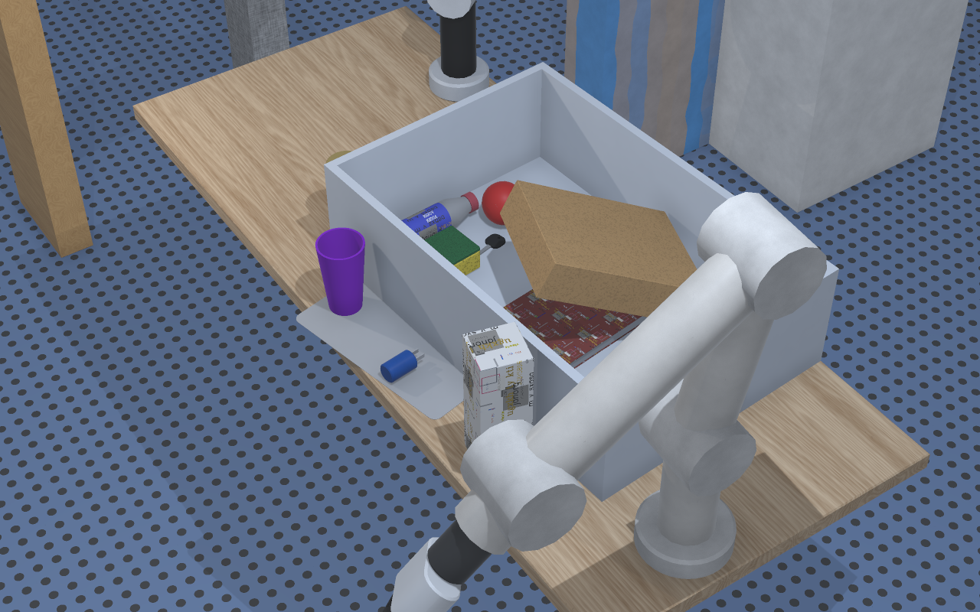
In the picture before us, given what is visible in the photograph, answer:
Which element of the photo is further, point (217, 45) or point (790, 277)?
point (217, 45)

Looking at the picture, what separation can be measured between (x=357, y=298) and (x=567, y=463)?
685 mm

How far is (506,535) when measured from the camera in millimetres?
1605

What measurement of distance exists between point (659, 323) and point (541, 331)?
0.565 meters

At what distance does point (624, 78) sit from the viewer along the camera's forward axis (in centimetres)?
359.7

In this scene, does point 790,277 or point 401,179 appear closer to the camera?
point 790,277

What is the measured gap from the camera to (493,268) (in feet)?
7.560

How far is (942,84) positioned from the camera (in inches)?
148.42

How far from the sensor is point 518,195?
2.159m

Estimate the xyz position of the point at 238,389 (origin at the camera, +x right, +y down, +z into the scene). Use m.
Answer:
(-0.529, 0.176, 3.323)

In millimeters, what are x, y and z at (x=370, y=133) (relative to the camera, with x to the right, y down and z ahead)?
(-192, -278, 2547)

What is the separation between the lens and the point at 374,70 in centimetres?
267.4

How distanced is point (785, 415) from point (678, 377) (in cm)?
50.8

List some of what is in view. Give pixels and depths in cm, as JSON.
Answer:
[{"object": "plug", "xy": [400, 365], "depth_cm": 213.0}]

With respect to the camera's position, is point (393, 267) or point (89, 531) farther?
point (89, 531)

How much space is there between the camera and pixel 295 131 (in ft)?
8.372

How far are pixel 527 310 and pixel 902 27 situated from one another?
1.700 metres

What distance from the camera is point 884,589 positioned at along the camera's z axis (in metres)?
2.944
